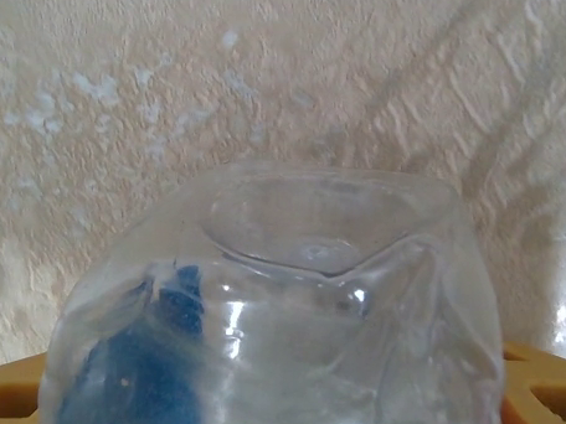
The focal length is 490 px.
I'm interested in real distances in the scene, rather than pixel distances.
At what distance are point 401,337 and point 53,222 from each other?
0.257ft

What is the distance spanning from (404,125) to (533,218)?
28 millimetres

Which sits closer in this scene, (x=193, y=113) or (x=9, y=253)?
(x=193, y=113)

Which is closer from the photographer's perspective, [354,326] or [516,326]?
[354,326]

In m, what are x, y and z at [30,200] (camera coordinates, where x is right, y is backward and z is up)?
(-0.054, -0.105, 0.003)

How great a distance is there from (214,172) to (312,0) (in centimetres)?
3.6

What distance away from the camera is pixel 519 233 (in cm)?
8.5

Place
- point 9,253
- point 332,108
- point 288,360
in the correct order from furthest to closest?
point 9,253 > point 332,108 > point 288,360

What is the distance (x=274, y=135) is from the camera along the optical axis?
8.8 centimetres

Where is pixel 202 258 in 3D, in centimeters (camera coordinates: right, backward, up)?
(-1.1, -7.0, -0.6)

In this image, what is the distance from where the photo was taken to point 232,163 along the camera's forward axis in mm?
92

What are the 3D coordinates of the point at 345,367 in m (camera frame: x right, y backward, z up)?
(0.008, -0.062, -0.019)

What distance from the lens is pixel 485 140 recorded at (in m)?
0.080

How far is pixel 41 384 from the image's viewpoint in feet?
0.220

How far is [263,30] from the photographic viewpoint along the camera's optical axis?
0.266ft

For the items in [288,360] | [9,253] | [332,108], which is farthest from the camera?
[9,253]

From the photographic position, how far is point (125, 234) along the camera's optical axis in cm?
10.0

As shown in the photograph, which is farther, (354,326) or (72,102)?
(72,102)

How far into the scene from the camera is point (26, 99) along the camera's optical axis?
0.315 feet

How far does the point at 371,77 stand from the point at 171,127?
0.038 meters

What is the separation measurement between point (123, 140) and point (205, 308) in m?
0.046

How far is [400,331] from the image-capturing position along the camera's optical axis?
65 mm

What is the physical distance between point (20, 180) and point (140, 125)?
0.105 ft
